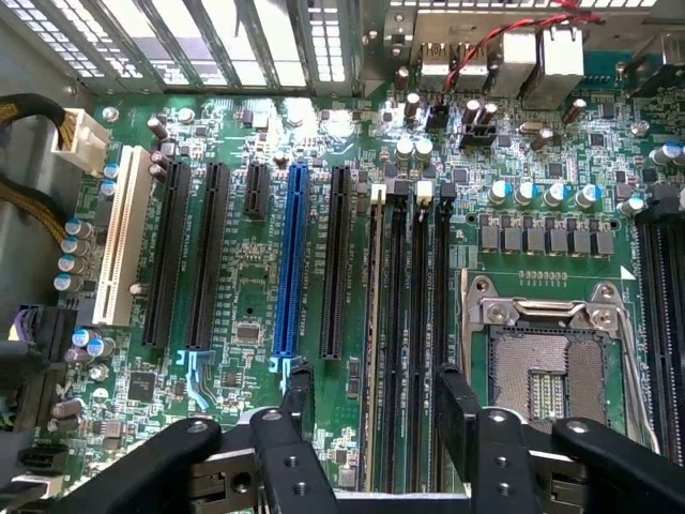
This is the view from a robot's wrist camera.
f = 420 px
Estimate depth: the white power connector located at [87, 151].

20.3 centimetres.

